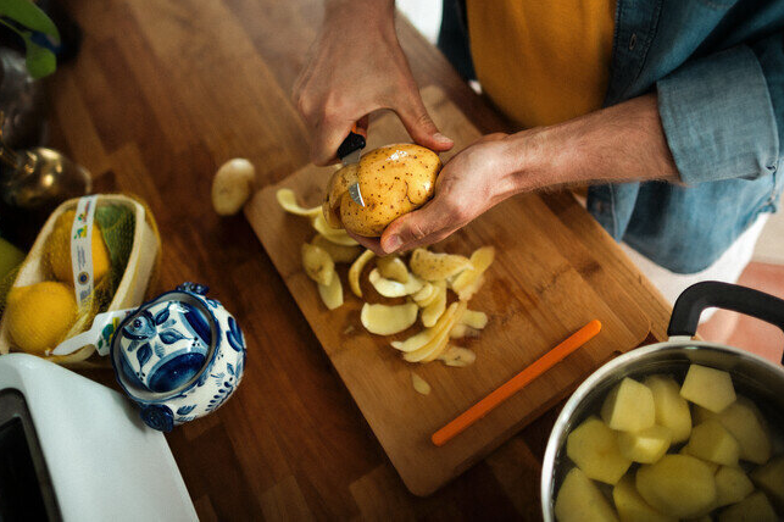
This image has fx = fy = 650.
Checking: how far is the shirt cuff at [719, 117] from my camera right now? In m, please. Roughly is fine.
I'd estimate 0.50 m.
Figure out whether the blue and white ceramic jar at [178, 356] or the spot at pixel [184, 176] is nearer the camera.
Closer: the blue and white ceramic jar at [178, 356]
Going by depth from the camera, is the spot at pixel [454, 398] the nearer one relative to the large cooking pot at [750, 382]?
no
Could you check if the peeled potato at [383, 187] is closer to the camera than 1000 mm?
yes
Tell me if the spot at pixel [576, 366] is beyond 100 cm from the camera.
no
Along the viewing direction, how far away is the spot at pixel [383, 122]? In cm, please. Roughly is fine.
Somewhere near 74 cm.
